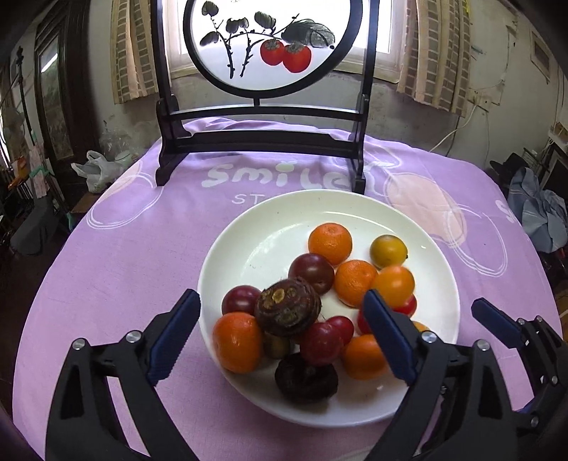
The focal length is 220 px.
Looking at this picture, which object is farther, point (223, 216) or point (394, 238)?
point (223, 216)

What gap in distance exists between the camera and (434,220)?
0.273 meters

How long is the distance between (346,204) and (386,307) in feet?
0.633

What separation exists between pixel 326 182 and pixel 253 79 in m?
0.203

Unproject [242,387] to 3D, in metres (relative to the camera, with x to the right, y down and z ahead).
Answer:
(-0.026, 0.105, 0.122)

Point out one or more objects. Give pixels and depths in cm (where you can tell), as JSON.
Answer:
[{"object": "plastic bag", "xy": [96, 170]}, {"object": "white plate", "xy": [355, 199], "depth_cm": 26.3}, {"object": "black stand", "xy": [260, 140], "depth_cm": 35.4}, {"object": "dark brown knobbly fruit", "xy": [288, 307], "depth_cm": 12.6}]

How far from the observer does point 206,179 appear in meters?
0.336

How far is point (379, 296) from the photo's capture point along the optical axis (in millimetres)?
99

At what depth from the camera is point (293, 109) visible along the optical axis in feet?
0.990

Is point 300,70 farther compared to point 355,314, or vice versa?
point 300,70

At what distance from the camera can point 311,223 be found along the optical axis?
26.2cm

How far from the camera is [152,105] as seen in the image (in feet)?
2.779

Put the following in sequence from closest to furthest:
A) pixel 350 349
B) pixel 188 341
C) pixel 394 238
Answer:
pixel 350 349 → pixel 188 341 → pixel 394 238

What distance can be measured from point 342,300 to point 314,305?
0.065 m

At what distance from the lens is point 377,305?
95 mm

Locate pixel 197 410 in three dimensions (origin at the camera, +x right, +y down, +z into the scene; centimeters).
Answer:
(-6.9, 14.7, 12.7)

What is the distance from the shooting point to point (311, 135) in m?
0.337

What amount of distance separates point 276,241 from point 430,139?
103.9 cm
